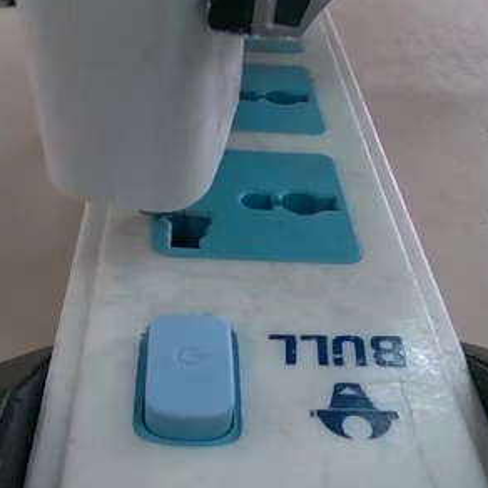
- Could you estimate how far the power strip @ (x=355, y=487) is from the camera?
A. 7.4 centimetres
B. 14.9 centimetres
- A.
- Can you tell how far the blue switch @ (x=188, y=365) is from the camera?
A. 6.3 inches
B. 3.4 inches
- B.
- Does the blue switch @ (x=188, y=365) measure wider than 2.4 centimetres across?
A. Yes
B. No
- B.
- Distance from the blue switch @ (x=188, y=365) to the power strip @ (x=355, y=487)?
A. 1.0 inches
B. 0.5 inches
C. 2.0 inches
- A.
